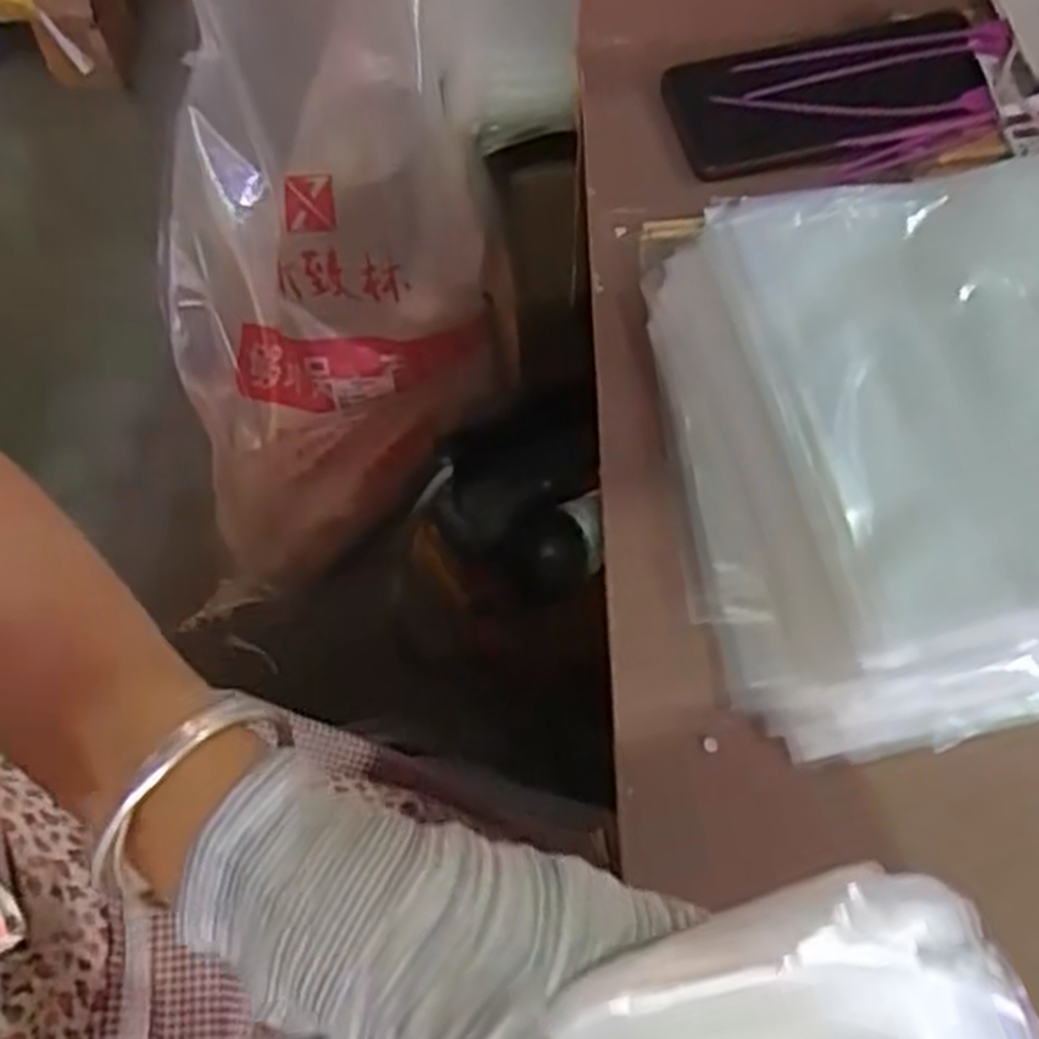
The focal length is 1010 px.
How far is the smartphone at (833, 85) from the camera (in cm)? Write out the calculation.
Edges: (668, 116), (1005, 48)
Real size across the view ≈ 17.9 cm
Size in pixels = √((1005 - 668)² + (116 - 48)²) = 344 px
Distance = focal length × real size / size in pixels = 1010 × 17.9 / 344 = 52.6 cm
